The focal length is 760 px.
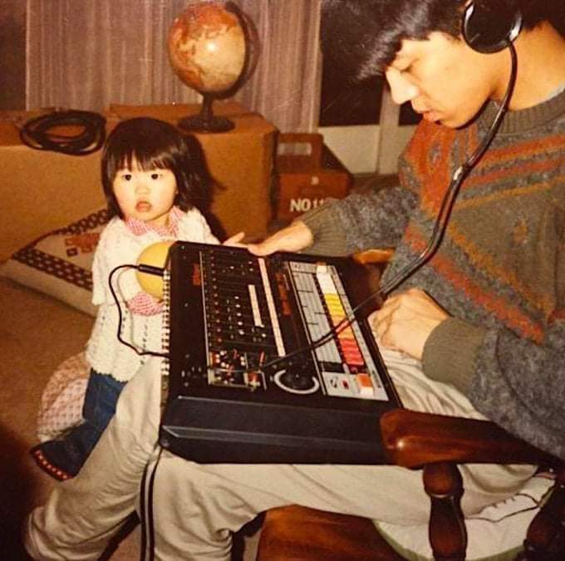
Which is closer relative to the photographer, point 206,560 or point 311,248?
point 206,560

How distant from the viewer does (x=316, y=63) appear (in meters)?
3.17

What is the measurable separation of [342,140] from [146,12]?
1.15m

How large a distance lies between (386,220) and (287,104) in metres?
1.91

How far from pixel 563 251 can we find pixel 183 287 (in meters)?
0.55

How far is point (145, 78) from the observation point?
2.94 metres

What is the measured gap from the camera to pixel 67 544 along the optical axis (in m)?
1.27

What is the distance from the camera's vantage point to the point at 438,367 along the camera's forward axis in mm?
1018

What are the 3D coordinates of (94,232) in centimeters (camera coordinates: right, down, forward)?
(-60, -15, 241)

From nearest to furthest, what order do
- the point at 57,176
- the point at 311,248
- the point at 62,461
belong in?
the point at 311,248 → the point at 62,461 → the point at 57,176

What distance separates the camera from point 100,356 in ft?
5.33

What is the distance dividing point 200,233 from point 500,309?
2.54 ft

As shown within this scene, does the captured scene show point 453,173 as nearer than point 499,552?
No

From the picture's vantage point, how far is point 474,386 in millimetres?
978

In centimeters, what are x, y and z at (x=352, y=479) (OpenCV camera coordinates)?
(10, 27, 104)

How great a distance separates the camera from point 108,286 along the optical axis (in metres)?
1.59

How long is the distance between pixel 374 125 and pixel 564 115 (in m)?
2.62

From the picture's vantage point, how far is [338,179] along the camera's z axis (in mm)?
2951

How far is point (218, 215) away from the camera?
277 centimetres

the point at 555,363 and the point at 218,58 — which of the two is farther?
the point at 218,58

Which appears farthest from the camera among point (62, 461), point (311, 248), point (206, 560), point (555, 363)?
point (62, 461)

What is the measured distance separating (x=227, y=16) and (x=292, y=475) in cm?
197

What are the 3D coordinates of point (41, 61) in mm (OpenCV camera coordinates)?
(-882, -802, 2781)
